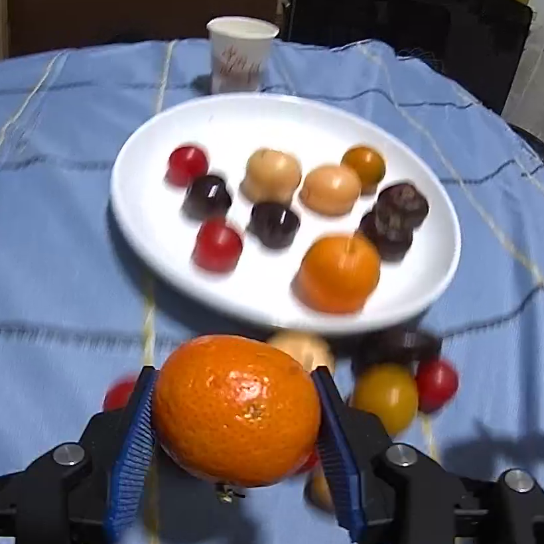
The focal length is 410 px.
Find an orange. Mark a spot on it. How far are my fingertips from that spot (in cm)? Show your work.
Where the fingertips would meet: at (232, 383), depth ≈ 13.1 cm
Orange: at (233, 407), depth ≈ 8.9 cm
Ahead = object depth - fingertip depth = 8.9 - 13.1 = -4.2 cm
Right of the fingertips ≈ 0.0 cm
Down from the fingertips ≈ -0.5 cm
Straight-line distance = √(ahead² + right² + down²) = √((-4.2)² + 0.0² + (-0.5)²) = 4.2 cm
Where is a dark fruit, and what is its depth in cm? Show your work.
Location: (274, 225)
Edge pixels: (251, 217), (295, 232)
Apparent size = √((295 - 251)² + (232 - 217)²) = 46 px
Actual size ≈ 3.1 cm
Distance = focal length × actual size / apparent size = 410 × 3.1 / 46 = 27.6 cm
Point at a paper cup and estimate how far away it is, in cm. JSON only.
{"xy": [241, 42], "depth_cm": 35.6}
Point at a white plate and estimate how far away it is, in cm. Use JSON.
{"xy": [230, 126], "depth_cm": 35.4}
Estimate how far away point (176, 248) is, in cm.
25.9
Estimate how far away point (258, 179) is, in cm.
28.4
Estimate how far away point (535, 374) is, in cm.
22.8
